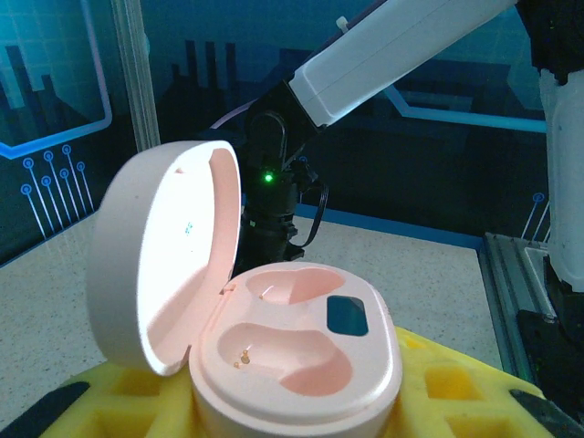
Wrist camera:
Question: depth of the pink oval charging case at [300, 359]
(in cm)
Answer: Maybe 6.7 cm.

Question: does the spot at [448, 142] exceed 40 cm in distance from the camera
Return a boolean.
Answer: True

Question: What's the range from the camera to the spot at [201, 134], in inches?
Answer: Approximately 15.8 in.

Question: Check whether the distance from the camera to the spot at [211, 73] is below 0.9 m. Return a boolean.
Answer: True

